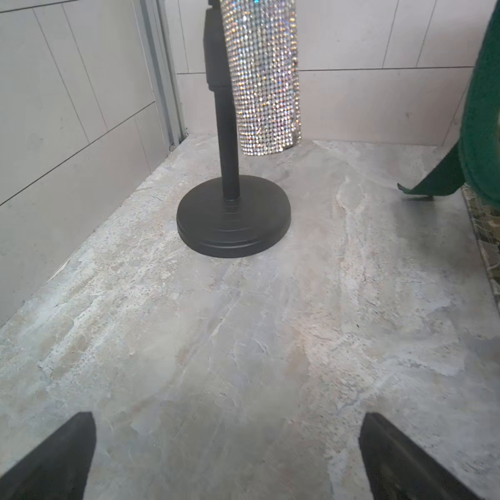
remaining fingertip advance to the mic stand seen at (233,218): 18.2 centimeters
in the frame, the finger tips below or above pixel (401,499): above
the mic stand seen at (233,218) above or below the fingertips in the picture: above
